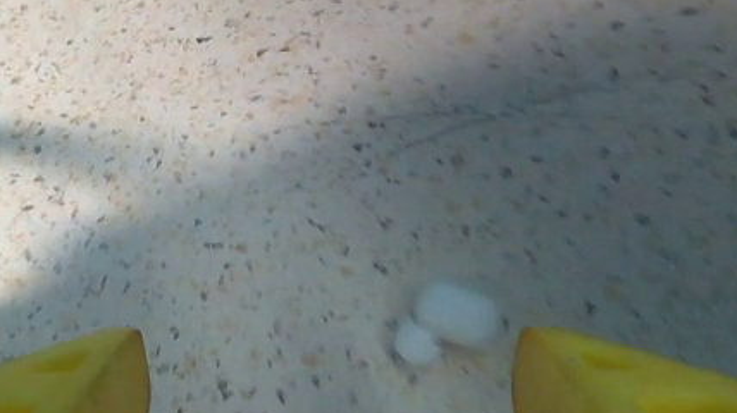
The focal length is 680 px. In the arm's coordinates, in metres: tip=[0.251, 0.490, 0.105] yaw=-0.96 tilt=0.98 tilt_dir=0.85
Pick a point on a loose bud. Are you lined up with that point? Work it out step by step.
Loose bud: pixel (446, 324)
Where the gripper would land if lowered vertically: (450, 408)
Offset right in the picture ~ 0.002 m
Offset up in the picture ~ 0.019 m
Picture right, in the arm's axes = (cos(yaw), sin(yaw)) = (cos(-0.96), sin(-0.96)) = (0.574, -0.819)
Picture up, in the arm's axes = (-sin(yaw), cos(yaw)) = (0.819, 0.574)
Move = offset right * picture right + offset up * picture up = 0.002 * (0.574, -0.819) + 0.019 * (0.819, 0.574) = (0.017, 0.009) m
Target = tip + move = (0.251, 0.490) + (0.017, 0.009) = (0.268, 0.499) m
Length of the move = sqrt(0.017**2 + 0.009**2) = 0.019 m
Lined up (within 0.02 m)? 0.019 < 0.02, so yes
